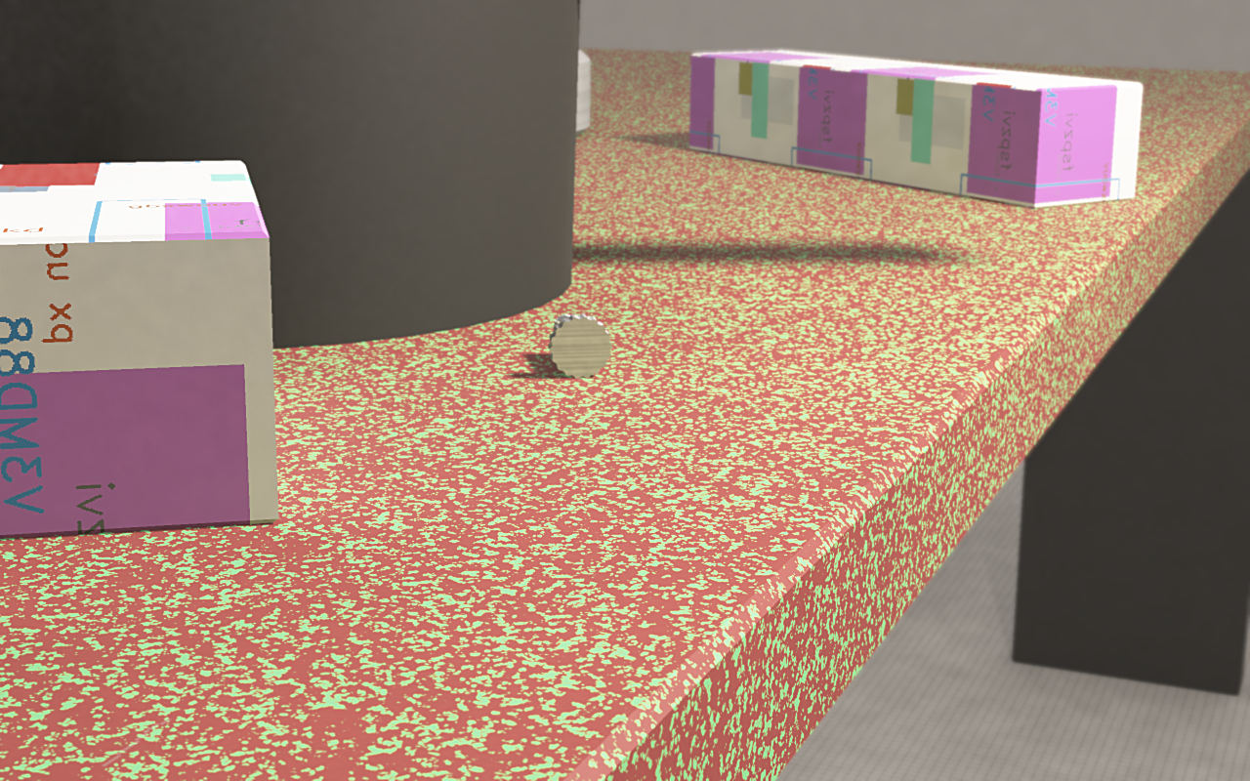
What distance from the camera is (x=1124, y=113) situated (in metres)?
0.605

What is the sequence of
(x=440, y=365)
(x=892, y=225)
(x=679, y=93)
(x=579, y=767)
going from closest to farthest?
(x=579, y=767), (x=440, y=365), (x=892, y=225), (x=679, y=93)

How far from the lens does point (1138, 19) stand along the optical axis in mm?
4375

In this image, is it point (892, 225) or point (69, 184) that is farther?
point (892, 225)

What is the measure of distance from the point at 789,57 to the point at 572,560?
0.487 m

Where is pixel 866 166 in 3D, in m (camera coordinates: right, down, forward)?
(0.084, -0.078, 0.655)

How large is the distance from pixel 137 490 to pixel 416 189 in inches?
5.47

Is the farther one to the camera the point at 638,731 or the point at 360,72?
the point at 360,72

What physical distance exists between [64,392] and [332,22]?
0.443 feet

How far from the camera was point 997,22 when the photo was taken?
13.840 ft

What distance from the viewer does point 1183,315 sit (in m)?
2.376

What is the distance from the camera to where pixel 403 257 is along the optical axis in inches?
15.47

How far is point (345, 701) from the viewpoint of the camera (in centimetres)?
21.0

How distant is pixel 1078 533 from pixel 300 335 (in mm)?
2212

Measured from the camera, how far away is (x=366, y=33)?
37.7 cm

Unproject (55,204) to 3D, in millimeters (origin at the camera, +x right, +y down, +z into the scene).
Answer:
(-86, -28, 286)

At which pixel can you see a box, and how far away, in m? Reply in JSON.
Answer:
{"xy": [922, 125], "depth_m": 0.629}

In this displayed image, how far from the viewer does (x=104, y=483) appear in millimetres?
265
